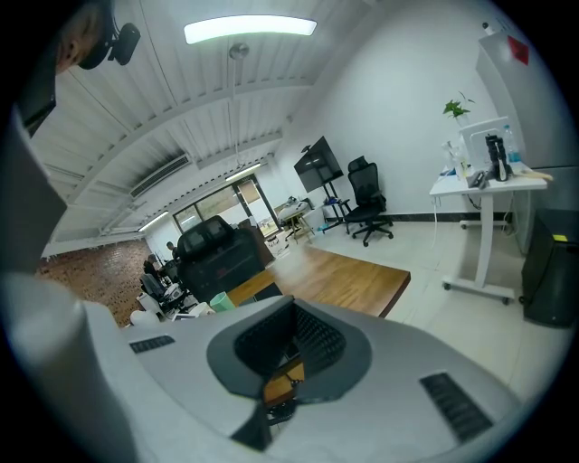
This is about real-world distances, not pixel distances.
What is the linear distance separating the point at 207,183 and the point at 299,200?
3.025 metres

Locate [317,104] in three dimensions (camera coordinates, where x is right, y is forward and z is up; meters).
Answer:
(0.451, 1.778, 2.098)

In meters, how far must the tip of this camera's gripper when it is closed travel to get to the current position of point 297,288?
0.356

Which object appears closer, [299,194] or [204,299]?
[204,299]

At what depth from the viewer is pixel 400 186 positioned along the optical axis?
56.77 inches

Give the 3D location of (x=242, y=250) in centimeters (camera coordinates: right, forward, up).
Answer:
(-27.3, 74.7, -11.4)

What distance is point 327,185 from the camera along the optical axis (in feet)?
8.376

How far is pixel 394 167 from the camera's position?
1.380 meters

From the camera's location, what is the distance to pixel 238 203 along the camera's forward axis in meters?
4.219

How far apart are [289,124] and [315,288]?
3.455m

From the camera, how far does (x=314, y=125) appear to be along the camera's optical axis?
2120 millimetres

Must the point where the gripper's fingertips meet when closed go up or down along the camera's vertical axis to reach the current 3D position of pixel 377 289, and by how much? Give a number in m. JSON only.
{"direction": "down", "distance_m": 0.084}

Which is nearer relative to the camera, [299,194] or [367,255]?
[367,255]

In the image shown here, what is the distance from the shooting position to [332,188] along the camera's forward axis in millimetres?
2301

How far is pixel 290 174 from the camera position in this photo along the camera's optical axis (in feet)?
12.536

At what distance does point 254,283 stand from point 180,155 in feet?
9.696

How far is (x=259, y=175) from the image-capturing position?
4262 millimetres

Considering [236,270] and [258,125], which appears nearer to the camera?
[236,270]

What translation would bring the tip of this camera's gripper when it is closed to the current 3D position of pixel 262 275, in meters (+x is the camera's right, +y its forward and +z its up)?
(-0.136, 0.562, -0.178)

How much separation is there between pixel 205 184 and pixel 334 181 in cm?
387.3

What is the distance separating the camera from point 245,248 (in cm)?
75.2

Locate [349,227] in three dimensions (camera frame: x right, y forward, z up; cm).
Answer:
(109.5, 243.0, 4.9)

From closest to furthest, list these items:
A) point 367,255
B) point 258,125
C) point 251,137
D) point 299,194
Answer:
point 367,255 < point 258,125 < point 251,137 < point 299,194

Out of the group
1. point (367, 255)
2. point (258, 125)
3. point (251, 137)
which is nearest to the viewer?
point (367, 255)

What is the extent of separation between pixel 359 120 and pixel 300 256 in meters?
1.957

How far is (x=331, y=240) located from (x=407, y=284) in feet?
7.172

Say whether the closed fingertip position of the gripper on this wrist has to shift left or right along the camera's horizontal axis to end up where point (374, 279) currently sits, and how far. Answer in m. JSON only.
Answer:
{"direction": "right", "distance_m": 0.216}
